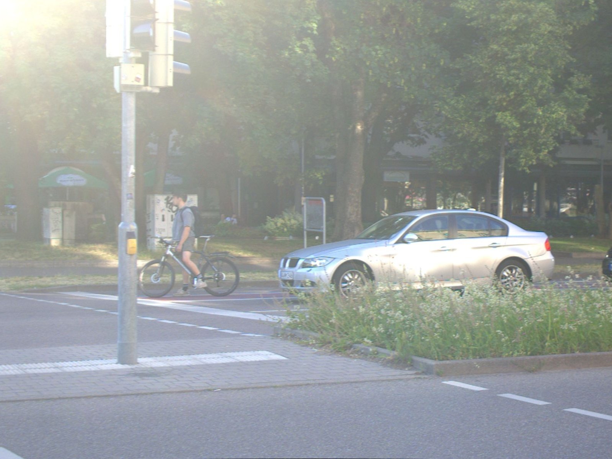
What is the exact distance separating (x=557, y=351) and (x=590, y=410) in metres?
1.86

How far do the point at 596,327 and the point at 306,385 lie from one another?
9.72ft

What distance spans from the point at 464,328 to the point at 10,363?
3895 millimetres

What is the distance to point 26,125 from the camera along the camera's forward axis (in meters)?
32.9

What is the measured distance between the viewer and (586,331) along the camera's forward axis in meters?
11.1

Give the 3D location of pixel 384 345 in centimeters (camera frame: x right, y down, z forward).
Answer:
(70, 104, 1177)

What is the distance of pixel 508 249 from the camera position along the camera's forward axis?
67.2ft

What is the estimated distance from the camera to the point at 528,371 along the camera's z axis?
10.7 metres

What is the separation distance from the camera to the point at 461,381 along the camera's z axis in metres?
10.4

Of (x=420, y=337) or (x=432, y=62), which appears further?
(x=432, y=62)

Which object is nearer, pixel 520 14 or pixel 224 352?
pixel 224 352

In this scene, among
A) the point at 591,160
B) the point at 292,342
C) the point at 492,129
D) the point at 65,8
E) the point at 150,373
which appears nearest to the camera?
the point at 150,373

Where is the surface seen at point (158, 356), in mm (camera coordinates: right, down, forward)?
(-1314, 1126, 11701)

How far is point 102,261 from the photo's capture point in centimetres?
3153

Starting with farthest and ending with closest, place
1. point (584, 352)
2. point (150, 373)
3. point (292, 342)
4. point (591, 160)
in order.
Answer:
point (591, 160) → point (292, 342) → point (584, 352) → point (150, 373)

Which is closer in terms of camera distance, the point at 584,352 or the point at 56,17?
the point at 584,352

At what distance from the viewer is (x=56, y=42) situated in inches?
1109

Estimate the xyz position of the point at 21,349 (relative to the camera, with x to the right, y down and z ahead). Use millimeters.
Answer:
(-2727, 1145, 12548)

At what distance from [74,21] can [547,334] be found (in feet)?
62.1

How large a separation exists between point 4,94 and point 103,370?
777 inches

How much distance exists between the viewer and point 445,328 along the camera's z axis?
36.2 ft

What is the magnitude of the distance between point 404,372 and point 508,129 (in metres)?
20.7

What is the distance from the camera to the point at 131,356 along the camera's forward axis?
1162 cm
